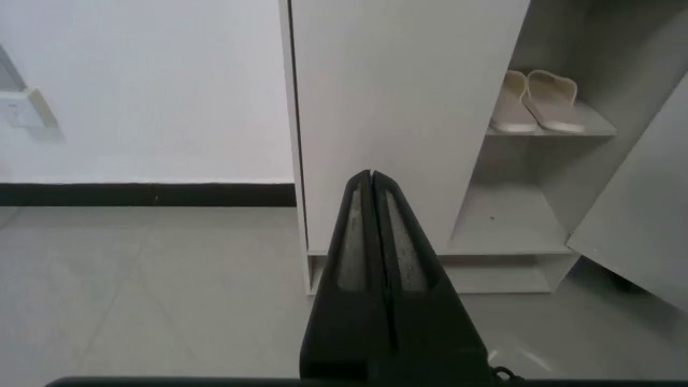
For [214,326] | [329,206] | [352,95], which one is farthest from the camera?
[214,326]

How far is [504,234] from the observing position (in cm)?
61.1

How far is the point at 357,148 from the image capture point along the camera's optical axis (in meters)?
0.427

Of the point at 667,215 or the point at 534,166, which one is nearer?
the point at 667,215

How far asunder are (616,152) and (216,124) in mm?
661

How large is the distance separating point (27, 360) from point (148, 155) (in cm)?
39.8

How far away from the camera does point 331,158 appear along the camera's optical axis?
434mm

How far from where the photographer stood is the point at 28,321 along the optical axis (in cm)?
61.6

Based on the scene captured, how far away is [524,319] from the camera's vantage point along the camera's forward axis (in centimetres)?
64.0

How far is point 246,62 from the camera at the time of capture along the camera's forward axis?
0.604 metres

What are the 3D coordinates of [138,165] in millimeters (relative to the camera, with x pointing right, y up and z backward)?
(-425, 66, -738)

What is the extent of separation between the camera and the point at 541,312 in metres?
0.651

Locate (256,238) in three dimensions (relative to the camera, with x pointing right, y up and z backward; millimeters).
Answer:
(-181, -88, -752)

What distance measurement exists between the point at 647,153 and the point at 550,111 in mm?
126

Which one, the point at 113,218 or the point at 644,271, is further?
the point at 113,218

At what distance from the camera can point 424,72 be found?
14.52 inches

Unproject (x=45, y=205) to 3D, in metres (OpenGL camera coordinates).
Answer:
(-0.670, -0.021, -0.799)

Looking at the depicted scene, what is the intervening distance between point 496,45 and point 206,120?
1.717ft

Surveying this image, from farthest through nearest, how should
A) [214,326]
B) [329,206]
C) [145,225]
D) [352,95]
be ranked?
[145,225]
[214,326]
[329,206]
[352,95]

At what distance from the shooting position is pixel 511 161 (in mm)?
736

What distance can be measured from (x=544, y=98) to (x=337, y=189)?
0.353 m

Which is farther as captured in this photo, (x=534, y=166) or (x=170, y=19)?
(x=534, y=166)

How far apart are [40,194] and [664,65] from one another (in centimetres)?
112.8
